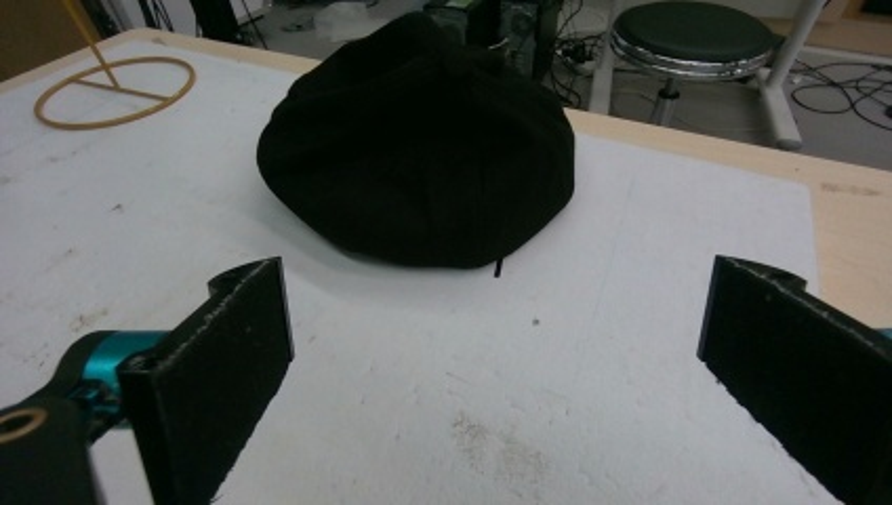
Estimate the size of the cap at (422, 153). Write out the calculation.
True span: about 17.8 cm
Edge pixels: (351, 252), (496, 53)
Span in the image = sqrt((496 - 351)^2 + (252 - 53)^2) = 246 px
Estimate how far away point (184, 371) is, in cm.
6.0
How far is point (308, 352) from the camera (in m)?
0.263
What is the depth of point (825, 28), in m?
1.908
